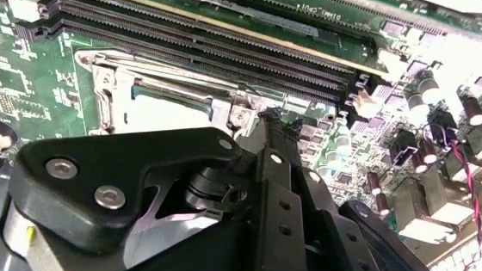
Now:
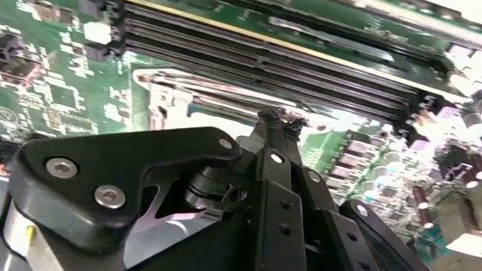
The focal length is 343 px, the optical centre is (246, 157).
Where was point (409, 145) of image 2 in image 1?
[349, 127]
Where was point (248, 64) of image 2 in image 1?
[185, 45]
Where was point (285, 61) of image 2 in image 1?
[222, 41]
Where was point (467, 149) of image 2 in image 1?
[416, 132]
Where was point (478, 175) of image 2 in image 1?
[425, 159]
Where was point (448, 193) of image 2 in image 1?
[403, 179]
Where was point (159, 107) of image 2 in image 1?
[104, 91]
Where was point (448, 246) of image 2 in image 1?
[401, 232]
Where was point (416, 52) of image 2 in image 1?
[349, 29]
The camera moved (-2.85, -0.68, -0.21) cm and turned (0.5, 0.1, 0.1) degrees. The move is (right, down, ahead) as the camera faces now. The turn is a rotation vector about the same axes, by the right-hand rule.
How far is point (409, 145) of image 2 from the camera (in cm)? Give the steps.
Same point in image 1: (349, 127)
Lens distortion: small
Corrected for the turn = (349, 127) rotated by (-0.5, -0.1, -0.1) degrees = (348, 130)
Shift in x = 348 - 409 = -61 px
Pixels from centre = 348 - 246 = 102 px
Depth = (focal length * move right - pixels from centre * move ahead) / shift = (343 * (-2.85) - 102 * (-0.21)) / (-61) = (-977.55 - (-21.42)) / (-61) = -956.13 / (-61) = 15.7 cm
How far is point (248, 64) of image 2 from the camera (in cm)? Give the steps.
Same point in image 1: (185, 45)
Lens distortion: small
Corrected for the turn = (185, 45) rotated by (-0.5, -0.1, -0.1) degrees = (184, 48)
Shift in x = 184 - 248 = -64 px
Pixels from centre = 184 - 246 = -62 px
Depth = (focal length * move right - pixels from centre * move ahead) / shift = (343 * (-2.85) - (-62) * (-0.21)) / (-64) = (-977.55 - 13.02) / (-64) = -990.57 / (-64) = 15.5 cm
